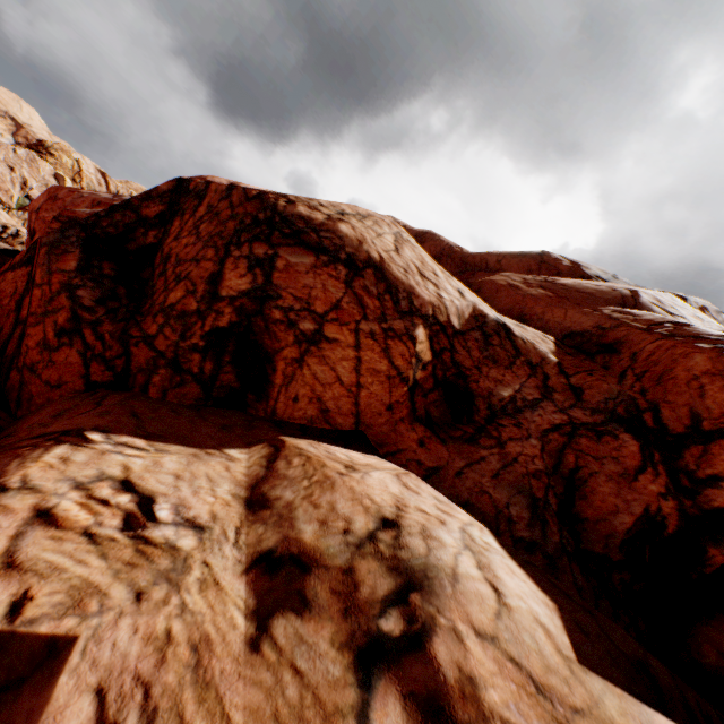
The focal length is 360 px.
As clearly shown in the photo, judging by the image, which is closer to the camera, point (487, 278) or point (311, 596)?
point (311, 596)

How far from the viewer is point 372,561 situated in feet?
14.8

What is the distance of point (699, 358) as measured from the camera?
9.16 m

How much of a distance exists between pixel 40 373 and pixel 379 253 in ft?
28.4

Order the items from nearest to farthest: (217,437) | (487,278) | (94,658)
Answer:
(94,658) < (217,437) < (487,278)

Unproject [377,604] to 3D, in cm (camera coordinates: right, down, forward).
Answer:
(17, 272, 405)

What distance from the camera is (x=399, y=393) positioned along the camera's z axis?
28.7 ft

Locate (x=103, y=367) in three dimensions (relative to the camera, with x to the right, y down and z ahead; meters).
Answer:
(-5.82, 0.11, 8.16)

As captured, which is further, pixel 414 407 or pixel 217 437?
pixel 414 407

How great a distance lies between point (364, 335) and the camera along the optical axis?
27.7 ft

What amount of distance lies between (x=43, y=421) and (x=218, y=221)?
18.2 feet

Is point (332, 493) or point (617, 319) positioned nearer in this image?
point (332, 493)

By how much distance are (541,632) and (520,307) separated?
520 inches

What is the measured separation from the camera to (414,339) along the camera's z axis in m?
8.72

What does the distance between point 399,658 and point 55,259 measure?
11242mm

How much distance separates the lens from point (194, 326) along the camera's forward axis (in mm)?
7969

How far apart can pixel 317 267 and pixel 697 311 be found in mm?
16528

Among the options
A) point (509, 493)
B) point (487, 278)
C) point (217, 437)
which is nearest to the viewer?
point (217, 437)

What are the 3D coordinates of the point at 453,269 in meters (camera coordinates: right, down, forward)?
(5.57, -5.63, 22.12)

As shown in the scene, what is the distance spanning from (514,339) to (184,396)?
882cm

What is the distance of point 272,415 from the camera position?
325 inches

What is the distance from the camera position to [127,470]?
5293 millimetres

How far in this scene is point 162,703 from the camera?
3031mm
